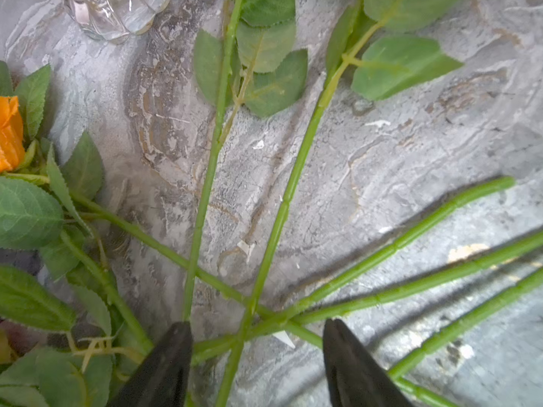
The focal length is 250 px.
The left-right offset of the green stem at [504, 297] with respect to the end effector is 12 centimeters to the right.
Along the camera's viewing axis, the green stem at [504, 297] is 12 centimeters out.
